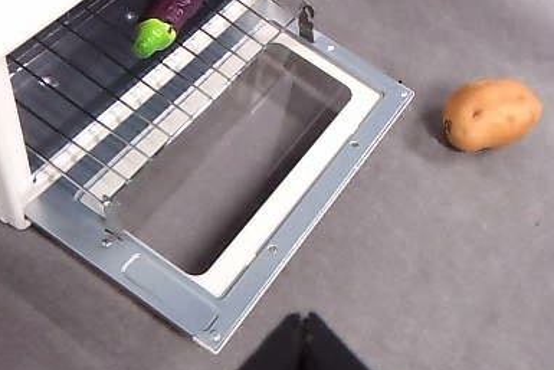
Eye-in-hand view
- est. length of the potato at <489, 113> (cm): 9
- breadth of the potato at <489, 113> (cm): 6
